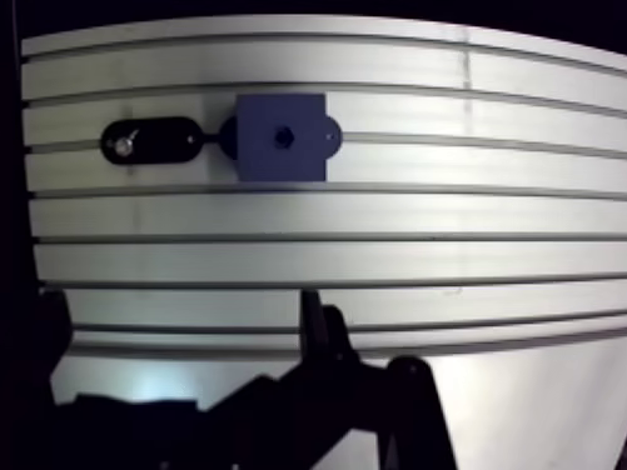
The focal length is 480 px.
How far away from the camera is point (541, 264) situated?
0.510 m

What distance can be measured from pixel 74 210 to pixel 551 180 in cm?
51.9

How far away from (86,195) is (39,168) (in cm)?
6.3

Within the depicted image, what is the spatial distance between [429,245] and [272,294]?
0.564 feet

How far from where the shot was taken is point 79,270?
470mm

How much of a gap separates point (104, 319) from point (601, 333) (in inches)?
23.96

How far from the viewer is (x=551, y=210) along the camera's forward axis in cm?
49.7

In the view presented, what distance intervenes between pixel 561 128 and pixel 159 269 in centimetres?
46.5

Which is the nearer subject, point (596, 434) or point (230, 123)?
point (230, 123)

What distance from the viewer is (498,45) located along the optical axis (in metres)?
0.456

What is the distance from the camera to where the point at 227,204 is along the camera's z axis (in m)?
0.469

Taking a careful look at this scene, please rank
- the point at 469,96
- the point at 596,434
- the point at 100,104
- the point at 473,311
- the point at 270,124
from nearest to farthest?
the point at 270,124
the point at 100,104
the point at 469,96
the point at 473,311
the point at 596,434

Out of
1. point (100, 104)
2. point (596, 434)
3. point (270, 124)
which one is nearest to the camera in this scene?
point (270, 124)

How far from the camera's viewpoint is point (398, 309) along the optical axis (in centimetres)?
50.5

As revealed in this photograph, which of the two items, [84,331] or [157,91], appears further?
[84,331]

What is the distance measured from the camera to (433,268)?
19.66 inches

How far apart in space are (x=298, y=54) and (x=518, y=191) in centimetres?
27.6

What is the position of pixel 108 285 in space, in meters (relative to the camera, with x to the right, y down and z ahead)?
(-0.219, 0.054, 0.479)

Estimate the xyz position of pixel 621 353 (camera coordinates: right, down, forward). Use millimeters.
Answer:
(418, 153, 534)

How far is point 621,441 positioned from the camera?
1.858ft

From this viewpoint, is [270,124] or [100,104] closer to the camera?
[270,124]

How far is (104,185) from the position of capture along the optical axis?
45.3cm

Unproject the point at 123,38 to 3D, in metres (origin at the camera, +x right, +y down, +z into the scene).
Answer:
(-0.187, -0.200, 0.426)
